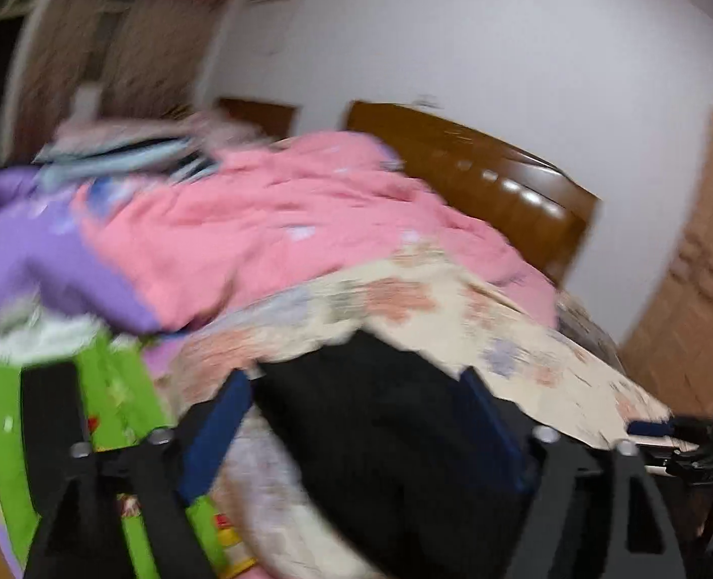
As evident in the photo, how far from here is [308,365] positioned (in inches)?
8.53

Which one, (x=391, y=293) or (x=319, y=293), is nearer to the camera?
(x=319, y=293)

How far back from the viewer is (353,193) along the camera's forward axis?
3.436 feet

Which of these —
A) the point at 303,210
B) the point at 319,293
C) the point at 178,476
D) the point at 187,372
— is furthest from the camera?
the point at 303,210

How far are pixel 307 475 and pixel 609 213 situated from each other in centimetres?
201.5

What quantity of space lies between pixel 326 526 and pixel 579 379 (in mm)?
461

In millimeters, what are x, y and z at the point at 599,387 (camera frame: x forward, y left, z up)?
(393, -416, -166)

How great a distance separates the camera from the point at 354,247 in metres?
0.662

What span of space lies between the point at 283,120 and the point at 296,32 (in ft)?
3.270

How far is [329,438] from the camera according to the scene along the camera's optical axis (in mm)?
173

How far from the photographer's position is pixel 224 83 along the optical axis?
2915mm

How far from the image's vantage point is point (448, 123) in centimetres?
173.3

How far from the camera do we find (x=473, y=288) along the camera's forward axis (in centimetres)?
56.6

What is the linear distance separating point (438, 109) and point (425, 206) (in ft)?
3.085

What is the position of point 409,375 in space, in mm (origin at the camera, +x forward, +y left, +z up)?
(238, -42, -68)

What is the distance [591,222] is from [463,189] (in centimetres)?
79.6

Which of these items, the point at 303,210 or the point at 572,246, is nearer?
the point at 303,210

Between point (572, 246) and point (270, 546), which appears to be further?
point (572, 246)

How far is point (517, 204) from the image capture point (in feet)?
5.077

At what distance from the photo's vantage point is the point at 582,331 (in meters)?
1.303

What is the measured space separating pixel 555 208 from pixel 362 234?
1351 millimetres

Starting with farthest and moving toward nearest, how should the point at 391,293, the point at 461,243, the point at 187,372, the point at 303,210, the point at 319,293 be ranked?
1. the point at 461,243
2. the point at 303,210
3. the point at 391,293
4. the point at 319,293
5. the point at 187,372

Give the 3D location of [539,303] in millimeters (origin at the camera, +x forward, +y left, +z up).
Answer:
(1068, -713, -53)
